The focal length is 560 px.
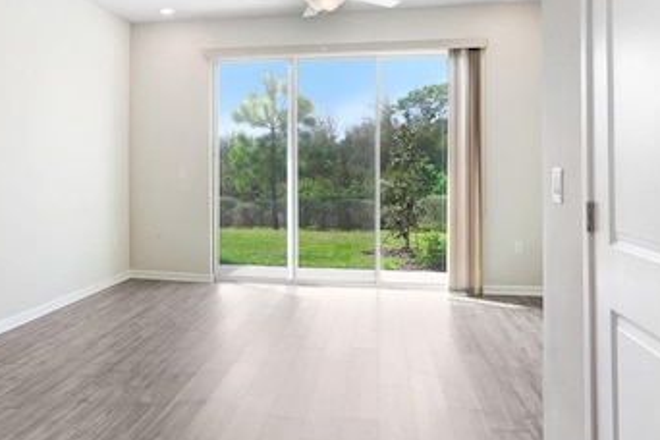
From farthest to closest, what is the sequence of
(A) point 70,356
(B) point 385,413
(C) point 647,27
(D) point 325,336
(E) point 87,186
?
1. (E) point 87,186
2. (D) point 325,336
3. (A) point 70,356
4. (B) point 385,413
5. (C) point 647,27

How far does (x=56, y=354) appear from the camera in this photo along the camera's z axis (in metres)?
3.71

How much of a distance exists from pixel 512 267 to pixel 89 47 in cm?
474

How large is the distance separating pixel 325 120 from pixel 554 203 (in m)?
4.02

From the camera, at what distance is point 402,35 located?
5.75m

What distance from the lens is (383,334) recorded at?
14.7 ft

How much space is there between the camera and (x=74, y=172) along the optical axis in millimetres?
5024

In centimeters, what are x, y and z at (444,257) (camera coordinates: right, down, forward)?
(115, 36, 617)

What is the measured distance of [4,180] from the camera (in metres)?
4.06

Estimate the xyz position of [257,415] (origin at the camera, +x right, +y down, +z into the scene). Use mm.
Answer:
(-386, 977, 2953)

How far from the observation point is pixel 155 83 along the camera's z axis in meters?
6.01

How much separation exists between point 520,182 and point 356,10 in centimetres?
239

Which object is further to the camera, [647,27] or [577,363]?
[577,363]

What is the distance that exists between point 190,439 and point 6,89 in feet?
9.99

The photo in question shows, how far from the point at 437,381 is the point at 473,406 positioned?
366 mm

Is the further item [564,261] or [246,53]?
[246,53]

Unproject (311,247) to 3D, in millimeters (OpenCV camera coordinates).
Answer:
(-232, 282, 6208)

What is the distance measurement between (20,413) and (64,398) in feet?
0.82

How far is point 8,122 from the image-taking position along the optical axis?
4.06 m

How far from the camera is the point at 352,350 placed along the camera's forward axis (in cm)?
407

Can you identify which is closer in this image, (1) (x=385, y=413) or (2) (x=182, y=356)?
(1) (x=385, y=413)

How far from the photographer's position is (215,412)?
297cm

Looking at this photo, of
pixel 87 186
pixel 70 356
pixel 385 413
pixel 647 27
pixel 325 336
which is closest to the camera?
pixel 647 27
